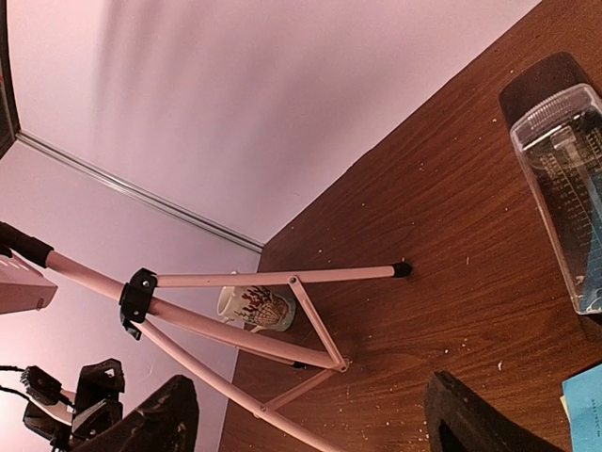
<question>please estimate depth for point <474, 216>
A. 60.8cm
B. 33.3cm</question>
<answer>B. 33.3cm</answer>
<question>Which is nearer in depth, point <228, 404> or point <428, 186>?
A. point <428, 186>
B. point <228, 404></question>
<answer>A. point <428, 186></answer>
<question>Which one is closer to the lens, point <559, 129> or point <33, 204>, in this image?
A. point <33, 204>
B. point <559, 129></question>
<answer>B. point <559, 129></answer>
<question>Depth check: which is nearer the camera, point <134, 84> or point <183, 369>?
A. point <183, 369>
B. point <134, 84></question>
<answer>B. point <134, 84></answer>
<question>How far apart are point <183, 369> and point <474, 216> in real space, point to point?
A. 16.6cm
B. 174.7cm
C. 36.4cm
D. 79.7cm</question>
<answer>D. 79.7cm</answer>
